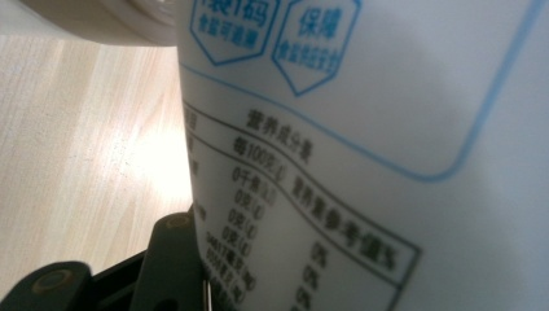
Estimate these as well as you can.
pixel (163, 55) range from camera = 22 cm
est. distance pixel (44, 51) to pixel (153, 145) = 11 cm
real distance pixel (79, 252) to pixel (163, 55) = 15 cm
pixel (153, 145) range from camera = 23 cm
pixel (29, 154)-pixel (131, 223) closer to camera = pixel (29, 154)
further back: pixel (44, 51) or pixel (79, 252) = pixel (79, 252)
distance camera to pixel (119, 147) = 19 cm
